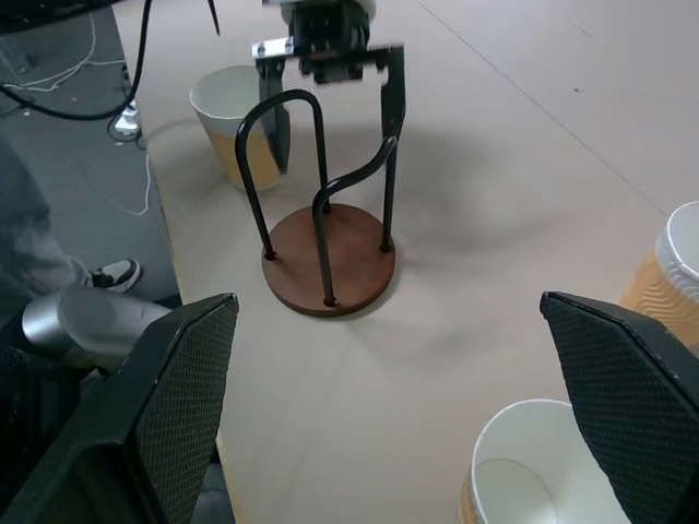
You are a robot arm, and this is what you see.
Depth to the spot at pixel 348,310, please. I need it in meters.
~0.316 meters

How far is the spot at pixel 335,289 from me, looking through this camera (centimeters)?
~32.3 centimeters

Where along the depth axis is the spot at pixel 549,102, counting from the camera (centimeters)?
~45.9 centimeters

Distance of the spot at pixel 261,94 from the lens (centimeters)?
~30.0 centimeters

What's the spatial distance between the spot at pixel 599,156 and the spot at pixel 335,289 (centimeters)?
~29.0 centimeters

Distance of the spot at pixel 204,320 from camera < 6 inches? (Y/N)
Y

